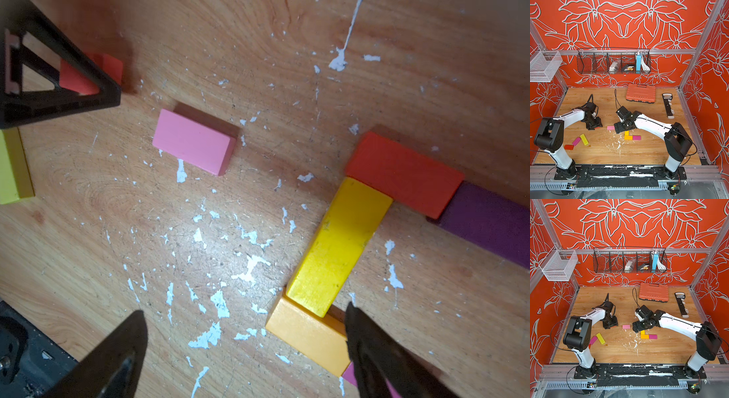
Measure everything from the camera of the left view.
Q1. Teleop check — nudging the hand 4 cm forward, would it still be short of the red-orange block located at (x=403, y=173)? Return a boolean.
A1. true

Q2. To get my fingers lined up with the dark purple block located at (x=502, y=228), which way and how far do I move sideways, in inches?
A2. 5.7 in to the right, roughly.

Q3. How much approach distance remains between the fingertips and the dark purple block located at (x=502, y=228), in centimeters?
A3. Something like 4.4 cm.

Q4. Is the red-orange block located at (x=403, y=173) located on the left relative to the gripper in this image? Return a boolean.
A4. false

